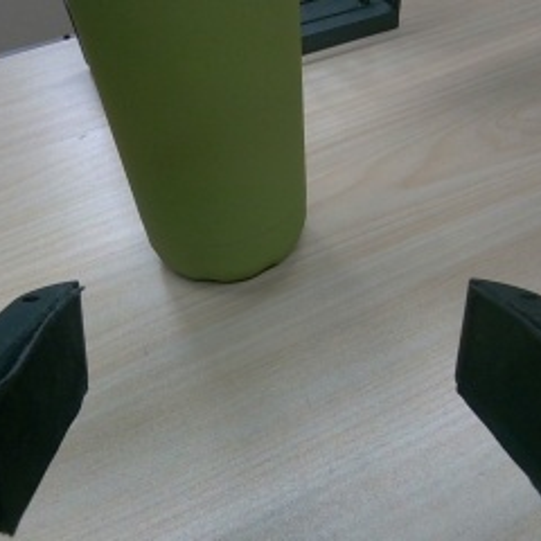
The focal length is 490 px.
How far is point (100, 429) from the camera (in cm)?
16.3
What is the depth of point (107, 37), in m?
0.141
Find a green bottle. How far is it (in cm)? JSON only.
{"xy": [192, 59], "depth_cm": 14.1}
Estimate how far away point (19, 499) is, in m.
0.073
